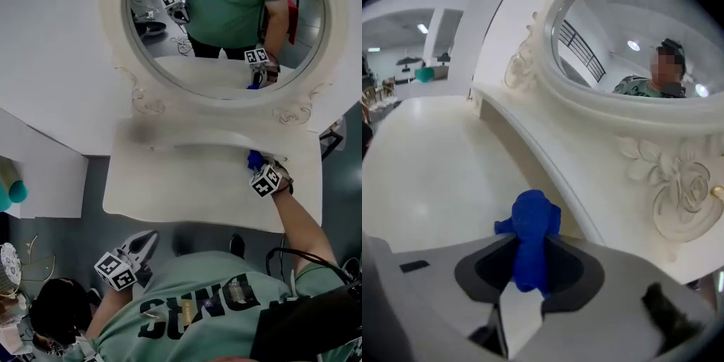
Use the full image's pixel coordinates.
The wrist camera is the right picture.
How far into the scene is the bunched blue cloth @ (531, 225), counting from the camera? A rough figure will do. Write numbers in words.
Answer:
ten centimetres
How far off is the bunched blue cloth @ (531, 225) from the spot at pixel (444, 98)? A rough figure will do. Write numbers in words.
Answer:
sixty centimetres
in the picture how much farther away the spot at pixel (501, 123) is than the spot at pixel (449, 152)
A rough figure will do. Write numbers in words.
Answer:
fifteen centimetres
